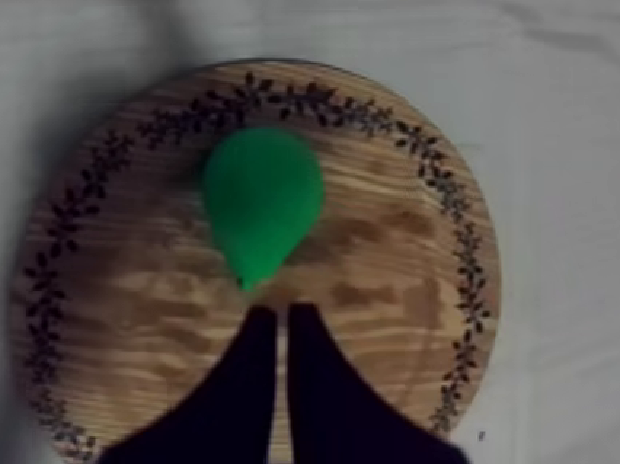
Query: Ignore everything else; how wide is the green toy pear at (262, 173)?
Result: About 5.9 centimetres
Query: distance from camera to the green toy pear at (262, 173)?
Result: About 26.4 centimetres
